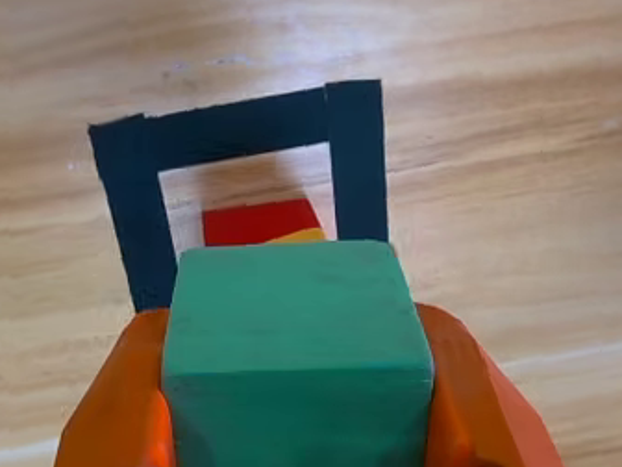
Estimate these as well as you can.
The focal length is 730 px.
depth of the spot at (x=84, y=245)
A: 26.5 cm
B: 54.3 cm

A

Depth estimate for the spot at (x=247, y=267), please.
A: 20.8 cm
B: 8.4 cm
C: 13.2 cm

C

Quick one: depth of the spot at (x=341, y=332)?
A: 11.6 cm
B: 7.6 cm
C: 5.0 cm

A

